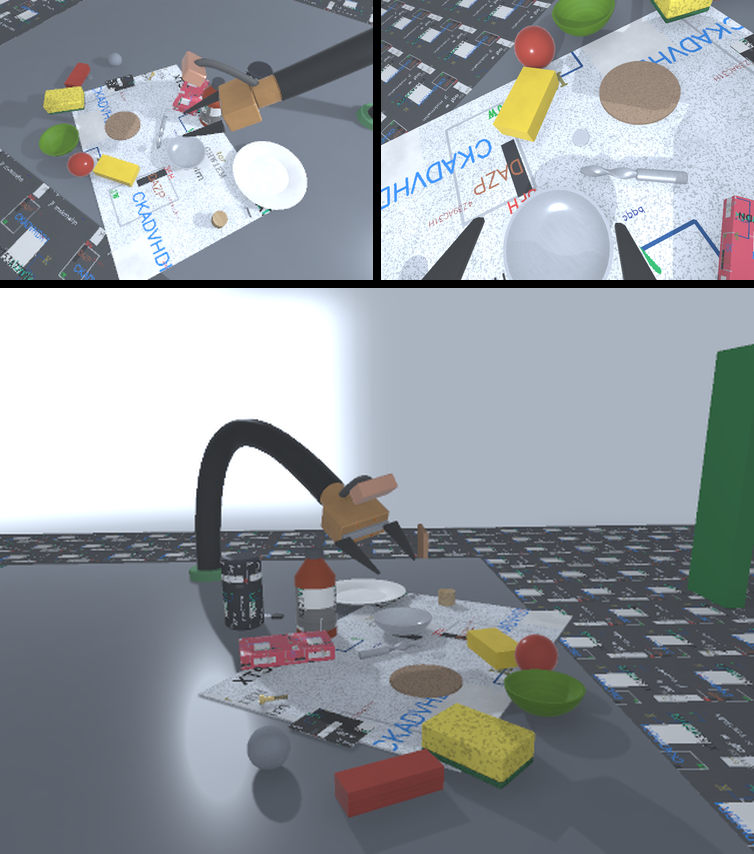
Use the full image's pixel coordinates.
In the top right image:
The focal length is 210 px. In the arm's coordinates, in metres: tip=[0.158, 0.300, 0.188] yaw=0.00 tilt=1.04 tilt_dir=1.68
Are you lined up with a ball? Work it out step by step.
Ball: pixel (534, 47)
Going straight down, the gripper lands at: (579, 233)
Offset right in the image ≈ -0.054 m
Offset up in the image ≈ 0.214 m
Image right, in the arm's axes = (cos(yaw), sin(yaw)) = (cos(0.00), sin(0.00)) = (1.000, 0.000)
Image up, in the arm's axes = (-sin(yaw), cos(yaw)) = (0.000, 1.000)
Move = offset right × image right + offset up × image up = -0.054 × (1.000, 0.000) + 0.214 × (0.000, 1.000) = (-0.054, 0.214) m
New position = tip + move = (0.158, 0.300) + (-0.054, 0.214) = (0.104, 0.514) m
Distance to move = √((-0.054)² + 0.214²) = 0.221 m
Lined up (within 0.02 m)? 0.221 ≥ 0.02, so no
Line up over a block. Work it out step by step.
Block: pixel (527, 104)
Going straight down, the gripper lands at: (579, 233)
Offset right in the image ≈ -0.063 m
Offset up in the image ≈ 0.142 m
Image right, in the arm's axes = (cos(yaw), sin(yaw)) = (cos(0.00), sin(0.00)) = (1.000, 0.000)
Image up, in the arm's axes = (-sin(yaw), cos(yaw)) = (0.000, 1.000)
Move = offset right × image right + offset up × image up = -0.063 × (1.000, 0.000) + 0.142 × (0.000, 1.000) = (-0.063, 0.142) m
New position = tip + move = (0.158, 0.300) + (-0.063, 0.142) = (0.095, 0.442) m
Distance to move = √((-0.063)² + 0.142²) = 0.155 m
Lined up before moving (within 0.02 m)? 0.155 ≥ 0.02, so no
